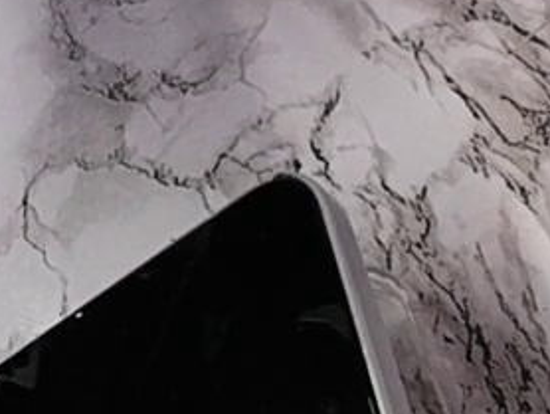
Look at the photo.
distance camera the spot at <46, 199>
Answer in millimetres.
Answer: I'd say 198 millimetres.
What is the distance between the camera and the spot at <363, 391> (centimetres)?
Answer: About 8.3 centimetres.
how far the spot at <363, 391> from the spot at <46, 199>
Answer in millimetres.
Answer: Around 142 millimetres.
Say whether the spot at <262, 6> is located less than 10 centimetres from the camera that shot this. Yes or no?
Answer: No.
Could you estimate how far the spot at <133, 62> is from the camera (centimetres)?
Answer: The camera is 21.7 centimetres from the spot at <133, 62>.
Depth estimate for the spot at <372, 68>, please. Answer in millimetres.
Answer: Approximately 186 millimetres.
